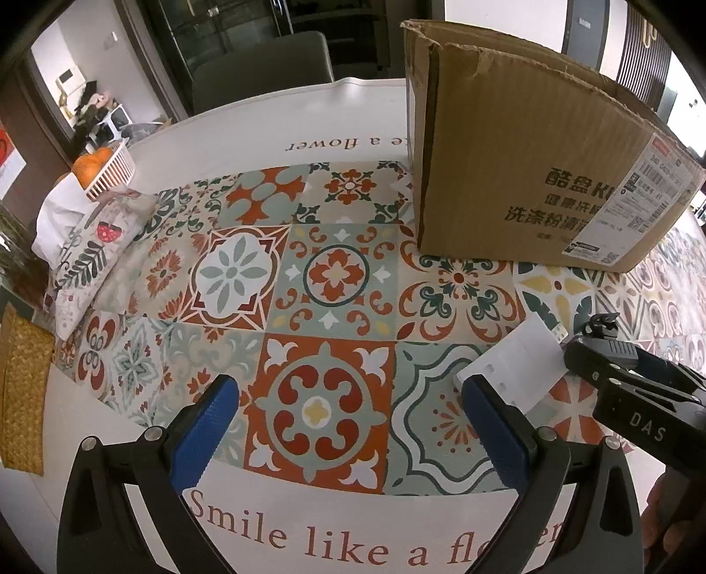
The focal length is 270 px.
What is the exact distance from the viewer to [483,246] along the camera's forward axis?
0.173 m

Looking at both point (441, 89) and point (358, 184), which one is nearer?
point (441, 89)

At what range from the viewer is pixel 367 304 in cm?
19.0

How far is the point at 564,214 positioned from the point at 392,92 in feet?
1.226

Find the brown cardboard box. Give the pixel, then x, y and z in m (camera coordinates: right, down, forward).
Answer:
(521, 172), at (0.090, -0.067, 0.110)

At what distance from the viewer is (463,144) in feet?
0.343

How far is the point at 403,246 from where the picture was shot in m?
0.208

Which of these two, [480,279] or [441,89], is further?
[480,279]

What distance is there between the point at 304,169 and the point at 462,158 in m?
0.202

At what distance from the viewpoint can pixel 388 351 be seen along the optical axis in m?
0.173

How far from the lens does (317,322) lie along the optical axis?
189mm

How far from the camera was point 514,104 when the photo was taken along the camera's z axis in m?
0.077

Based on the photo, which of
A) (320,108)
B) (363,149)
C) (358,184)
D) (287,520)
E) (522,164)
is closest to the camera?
(522,164)

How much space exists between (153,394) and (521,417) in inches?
9.94

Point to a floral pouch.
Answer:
(97, 247)

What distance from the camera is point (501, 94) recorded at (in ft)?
0.246

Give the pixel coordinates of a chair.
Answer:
[265,71]

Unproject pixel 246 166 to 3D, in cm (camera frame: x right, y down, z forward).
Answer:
(-12.8, -16.7, 29.1)

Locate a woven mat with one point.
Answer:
(22,389)

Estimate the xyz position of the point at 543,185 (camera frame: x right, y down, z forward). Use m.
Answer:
(0.108, -0.064, 0.113)

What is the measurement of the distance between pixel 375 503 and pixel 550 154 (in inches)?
8.60
